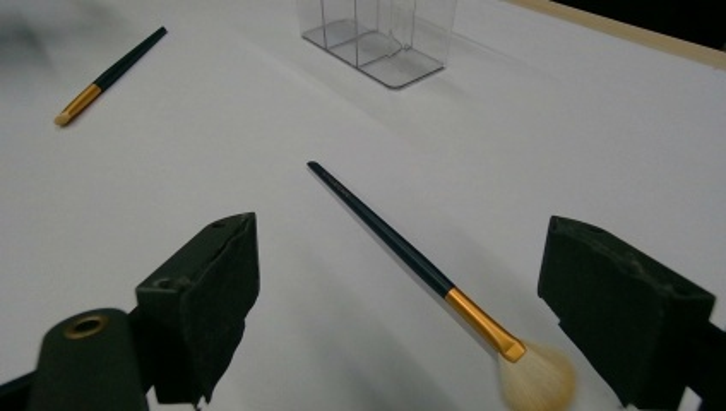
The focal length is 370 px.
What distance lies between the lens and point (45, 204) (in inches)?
8.01

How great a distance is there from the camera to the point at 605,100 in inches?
10.15

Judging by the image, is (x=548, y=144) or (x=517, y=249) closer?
(x=517, y=249)

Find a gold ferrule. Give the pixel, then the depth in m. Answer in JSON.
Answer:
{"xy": [81, 103], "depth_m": 0.262}

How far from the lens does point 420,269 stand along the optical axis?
0.167 m

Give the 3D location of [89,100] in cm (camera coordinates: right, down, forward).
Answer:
(-19.8, -7.6, 26.7)

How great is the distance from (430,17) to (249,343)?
0.235 metres

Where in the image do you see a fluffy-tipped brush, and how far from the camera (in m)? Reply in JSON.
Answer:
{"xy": [427, 274], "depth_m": 0.165}

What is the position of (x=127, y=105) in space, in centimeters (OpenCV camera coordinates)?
(-17.1, -7.3, 26.8)

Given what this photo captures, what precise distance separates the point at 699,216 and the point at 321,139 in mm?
207

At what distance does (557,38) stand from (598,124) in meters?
0.131

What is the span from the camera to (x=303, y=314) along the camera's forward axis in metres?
0.157

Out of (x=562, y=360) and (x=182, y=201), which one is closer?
(x=562, y=360)

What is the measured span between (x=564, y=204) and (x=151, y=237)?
0.212 m

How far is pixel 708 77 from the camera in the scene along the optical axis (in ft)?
0.903

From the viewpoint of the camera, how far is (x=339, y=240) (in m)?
0.182

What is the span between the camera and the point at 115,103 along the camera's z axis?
27.0 centimetres

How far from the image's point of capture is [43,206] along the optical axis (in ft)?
0.666

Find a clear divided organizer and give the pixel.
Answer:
[375,38]

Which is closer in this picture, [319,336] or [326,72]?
[319,336]
